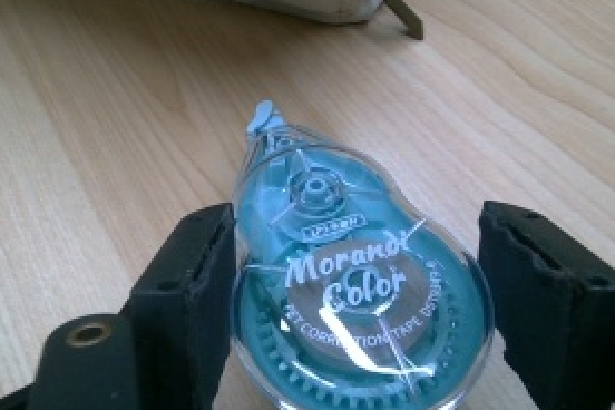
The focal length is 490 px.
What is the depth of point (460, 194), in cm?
14.9
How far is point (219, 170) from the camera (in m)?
0.15
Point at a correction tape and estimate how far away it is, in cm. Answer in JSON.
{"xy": [357, 315], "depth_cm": 8.1}
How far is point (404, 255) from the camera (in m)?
0.09
